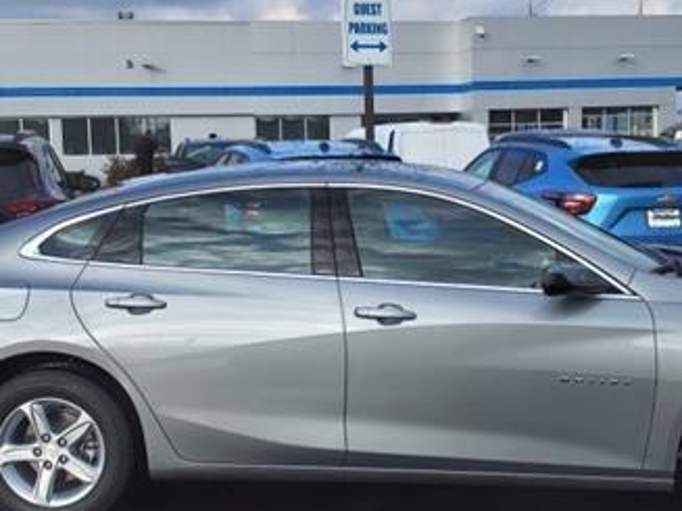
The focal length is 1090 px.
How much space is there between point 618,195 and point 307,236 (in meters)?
4.63

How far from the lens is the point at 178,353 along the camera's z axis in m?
4.48

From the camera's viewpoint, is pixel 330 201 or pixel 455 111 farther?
pixel 455 111

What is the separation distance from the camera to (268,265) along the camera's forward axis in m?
4.60

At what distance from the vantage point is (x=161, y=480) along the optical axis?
4984 millimetres

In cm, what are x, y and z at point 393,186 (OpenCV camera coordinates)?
(22, -29, 464)

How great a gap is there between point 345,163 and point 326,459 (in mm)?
1445

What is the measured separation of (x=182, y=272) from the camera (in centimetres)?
462

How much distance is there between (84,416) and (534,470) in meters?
1.87

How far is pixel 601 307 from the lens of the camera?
4326mm

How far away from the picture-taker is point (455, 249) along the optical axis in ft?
14.8

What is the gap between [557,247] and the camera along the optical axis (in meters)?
4.45

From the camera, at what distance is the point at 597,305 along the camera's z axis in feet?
14.2

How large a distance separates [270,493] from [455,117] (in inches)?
1559

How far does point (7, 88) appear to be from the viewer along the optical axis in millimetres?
41478

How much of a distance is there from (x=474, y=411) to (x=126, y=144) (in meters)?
39.2

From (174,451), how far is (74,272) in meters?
0.87

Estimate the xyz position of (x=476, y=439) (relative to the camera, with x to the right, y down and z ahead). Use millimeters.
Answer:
(540, 730, 4352)

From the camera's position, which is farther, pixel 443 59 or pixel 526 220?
pixel 443 59

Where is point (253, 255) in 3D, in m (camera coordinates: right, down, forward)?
(-0.37, 0.00, 4.63)

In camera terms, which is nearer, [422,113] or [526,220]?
[526,220]
